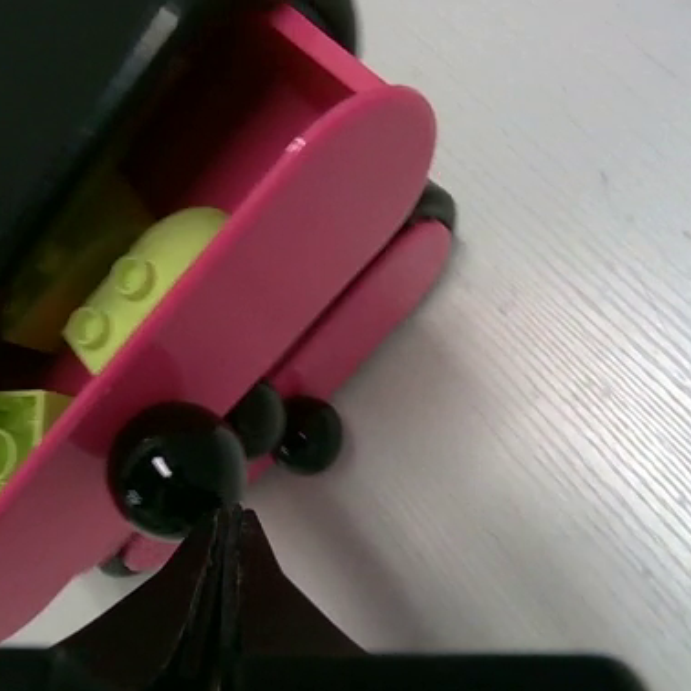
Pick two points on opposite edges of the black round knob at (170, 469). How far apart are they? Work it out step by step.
True size: about 2.9 cm
Edge pixels: (118, 504), (231, 430)
Size in the image = sqrt((231 - 118)^2 + (504 - 430)^2) = 135 px
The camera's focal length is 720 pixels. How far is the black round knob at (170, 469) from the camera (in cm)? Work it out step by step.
Depth = focal length * true size / size in the image = 720 * 2.9 / 135 = 15.5 cm
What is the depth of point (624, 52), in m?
0.266
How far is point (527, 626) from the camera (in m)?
0.264
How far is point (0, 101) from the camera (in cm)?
14.5
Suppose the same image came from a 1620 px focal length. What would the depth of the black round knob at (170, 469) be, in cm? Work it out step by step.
Depth = focal length * true size / size in the image = 1620 * 2.9 / 135 = 34.8 cm
